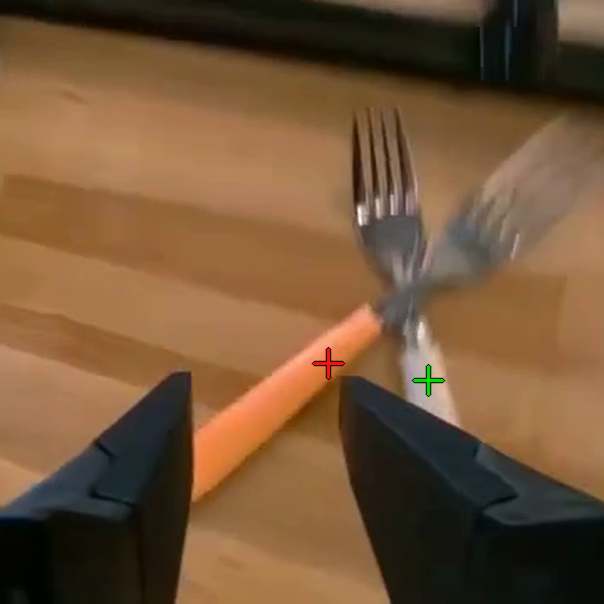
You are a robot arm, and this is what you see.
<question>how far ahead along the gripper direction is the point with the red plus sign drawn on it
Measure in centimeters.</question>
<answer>8.1 centimeters</answer>
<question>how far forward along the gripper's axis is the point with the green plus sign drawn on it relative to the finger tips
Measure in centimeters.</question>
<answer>7.6 centimeters</answer>
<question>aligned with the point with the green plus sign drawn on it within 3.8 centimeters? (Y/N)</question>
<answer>N</answer>
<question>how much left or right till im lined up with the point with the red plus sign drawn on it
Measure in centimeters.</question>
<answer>right by 2.5 centimeters</answer>
